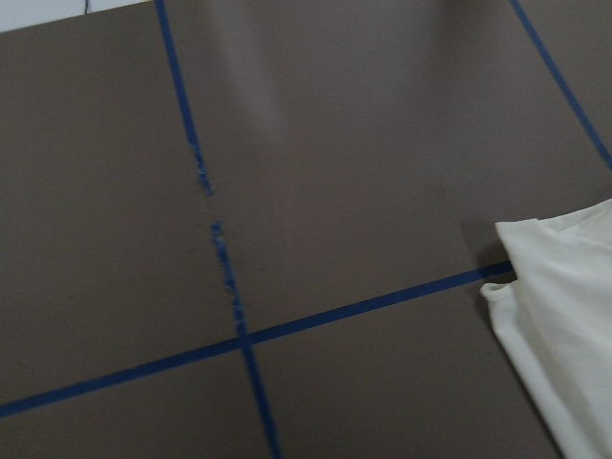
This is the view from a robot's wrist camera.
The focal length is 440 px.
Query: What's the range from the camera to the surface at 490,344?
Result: It's about 38.9 centimetres away.
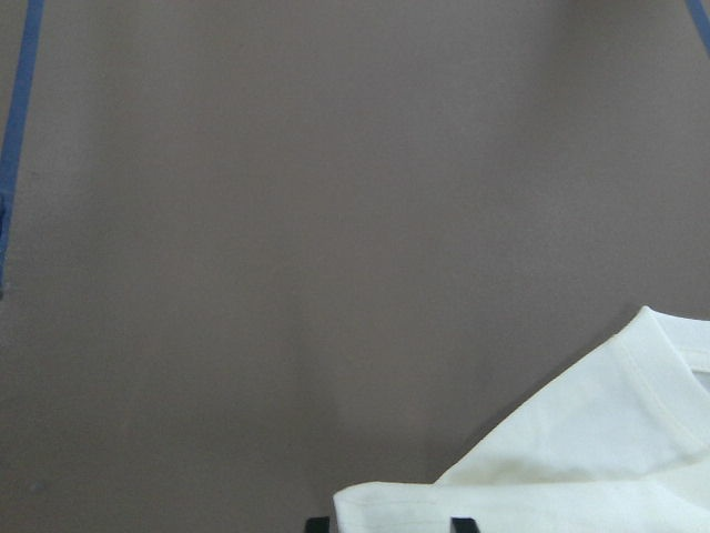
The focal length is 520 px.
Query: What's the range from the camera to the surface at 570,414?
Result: It's about 22.4 centimetres away.
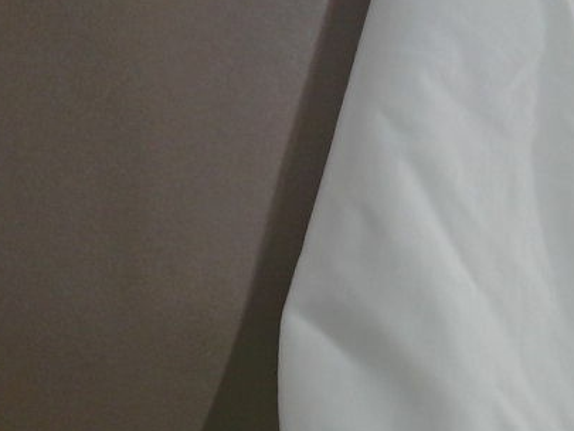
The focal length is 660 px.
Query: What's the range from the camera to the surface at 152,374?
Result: It's about 15.2 centimetres away.
